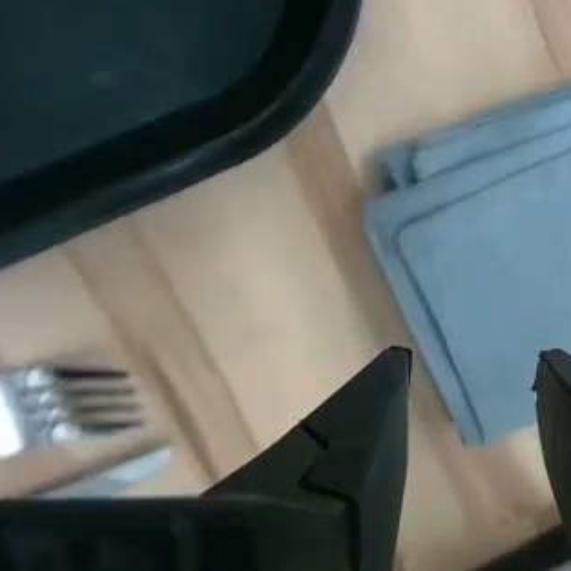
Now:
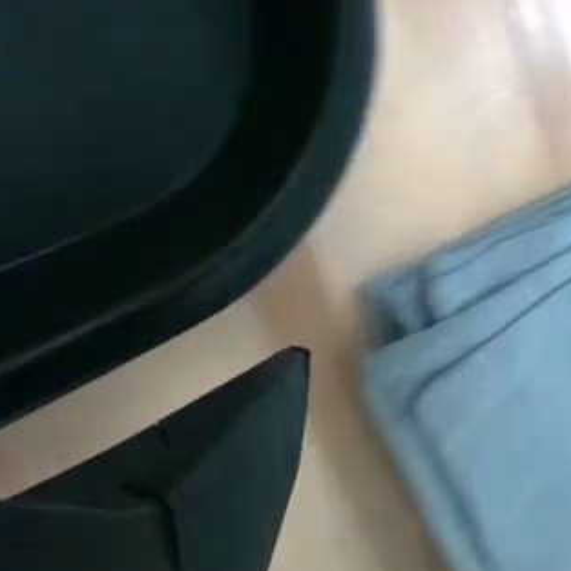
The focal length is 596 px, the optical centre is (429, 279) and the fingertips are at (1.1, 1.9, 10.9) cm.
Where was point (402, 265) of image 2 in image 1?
[403, 138]
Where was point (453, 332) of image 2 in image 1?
[431, 190]
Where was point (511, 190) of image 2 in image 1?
[507, 84]
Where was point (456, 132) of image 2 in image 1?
[458, 36]
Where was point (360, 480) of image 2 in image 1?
[364, 292]
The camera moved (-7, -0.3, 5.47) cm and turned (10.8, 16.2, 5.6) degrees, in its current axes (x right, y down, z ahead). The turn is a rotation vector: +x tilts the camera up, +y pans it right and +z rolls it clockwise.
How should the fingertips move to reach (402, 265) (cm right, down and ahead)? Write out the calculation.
Same point in image 1: (403, 138)
Lens distortion: small
With the camera's turn undone = (403, 138) rotated by (-10.8, -16.2, -5.6) degrees = (221, 261)
Parallax in x = 221 − 402 = -181 px
Pixels from centre = 221 − 429 = -208 px
Depth = (focal length × move right − pixels from centre × move ahead) / parallax = (596 × (-7) − (-208) × 5.47) / (-181) = (-4172 − (-1137.76)) / (-181) = -3034.24 / (-181) = 16.8 cm
Right of the camera = (x − centre x) × depth / focal length = (402 − 429) × 16.8 / 596 = -0.8 cm
Down from the camera = (y − centre y) × depth / focal length = (265 − 279) × 16.8 / 596 = -0.4 cm
Offset = (right, down, depth) − fingertips = (-0.8, -0.4, 16.8) − (1.1, 1.9, 10.9) = (-1.9, -2.3, 5.9) cm
Is that point where the fingertips would close? no
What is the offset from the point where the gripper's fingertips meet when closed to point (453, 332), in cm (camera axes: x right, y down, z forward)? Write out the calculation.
Same point in image 1: (431, 190)
Lens distortion: small
With the camera's turn undone = (431, 190) rotated by (-10.8, -16.2, -5.6) degrees = (255, 311)
Parallax in x = 255 − 453 = -198 px
Pixels from centre = 255 − 429 = -174 px
Depth = (focal length × move right − pixels from centre × move ahead) / parallax = (596 × (-7) − (-174) × 5.47) / (-198) = (-4172 − (-951.78)) / (-198) = -3220.22 / (-198) = 16.3 cm
Right of the camera = (x − centre x) × depth / focal length = (453 − 429) × 16.3 / 596 = 0.7 cm
Down from the camera = (y − centre y) × depth / focal length = (332 − 279) × 16.3 / 596 = 1.4 cm
Offset = (right, down, depth) − fingertips = (0.7, 1.4, 16.3) − (1.1, 1.9, 10.9) = (-0.4, -0.5, 5.4) cm
Is that point where the fingertips would close? no
